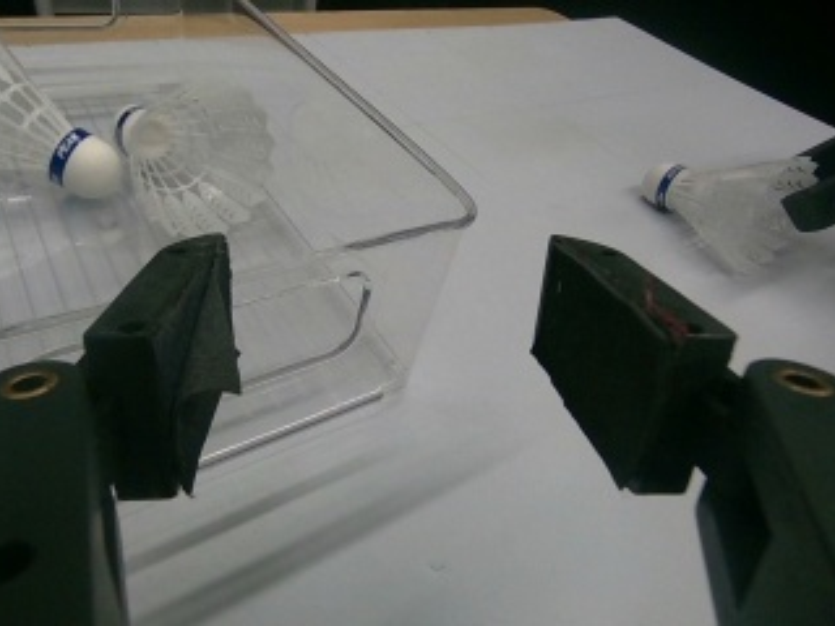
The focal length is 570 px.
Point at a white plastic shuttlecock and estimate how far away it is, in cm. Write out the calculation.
Position in the image: (724, 202)
Edge pixels: (728, 172), (734, 270)
Size in the image = √((734 − 728)² + (270 − 172)²) = 98 px
Real size ≈ 5.3 cm
Depth = focal length × real size ÷ size in the image = 570 × 5.3 ÷ 98 = 30.8 cm
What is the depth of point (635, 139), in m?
0.42
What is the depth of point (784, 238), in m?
0.30
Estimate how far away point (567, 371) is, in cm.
10.2
